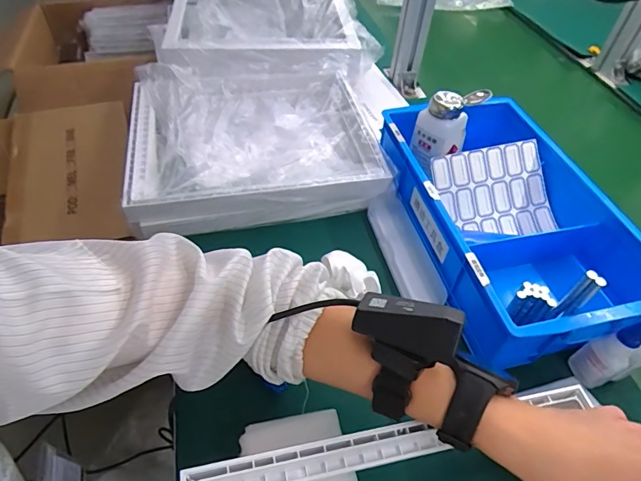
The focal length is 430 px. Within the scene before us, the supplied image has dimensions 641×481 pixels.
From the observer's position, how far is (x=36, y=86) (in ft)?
3.363

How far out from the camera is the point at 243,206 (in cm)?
51.3

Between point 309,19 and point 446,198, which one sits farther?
point 309,19

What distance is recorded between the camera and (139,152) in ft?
1.925

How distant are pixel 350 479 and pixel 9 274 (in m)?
0.271

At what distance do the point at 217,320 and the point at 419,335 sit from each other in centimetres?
15.2

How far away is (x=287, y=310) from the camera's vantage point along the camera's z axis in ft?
1.027

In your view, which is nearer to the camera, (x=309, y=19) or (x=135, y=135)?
(x=135, y=135)

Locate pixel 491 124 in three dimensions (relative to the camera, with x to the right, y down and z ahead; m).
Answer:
(0.249, -0.169, 0.618)

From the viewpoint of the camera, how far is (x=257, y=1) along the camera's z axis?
34.28 inches

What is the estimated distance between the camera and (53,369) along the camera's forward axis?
0.811 ft

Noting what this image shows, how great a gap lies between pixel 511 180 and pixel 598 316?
219mm

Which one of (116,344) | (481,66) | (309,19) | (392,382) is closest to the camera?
(116,344)

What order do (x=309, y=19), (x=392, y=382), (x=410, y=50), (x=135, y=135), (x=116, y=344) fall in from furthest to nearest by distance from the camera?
(x=309, y=19), (x=410, y=50), (x=135, y=135), (x=392, y=382), (x=116, y=344)

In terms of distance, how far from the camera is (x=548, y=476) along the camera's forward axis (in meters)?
0.266

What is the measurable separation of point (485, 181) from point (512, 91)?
2.341ft

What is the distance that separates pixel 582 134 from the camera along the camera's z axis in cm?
98.9

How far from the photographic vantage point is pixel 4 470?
27.2 cm

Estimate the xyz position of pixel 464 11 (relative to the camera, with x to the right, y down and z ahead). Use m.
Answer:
(0.368, -0.584, 1.086)

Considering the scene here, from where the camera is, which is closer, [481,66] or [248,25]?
[248,25]

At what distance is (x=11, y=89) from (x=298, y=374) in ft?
3.816

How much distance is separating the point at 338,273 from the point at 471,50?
934 millimetres

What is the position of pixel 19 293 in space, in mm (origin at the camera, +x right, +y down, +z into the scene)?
(-170, 30, 240)
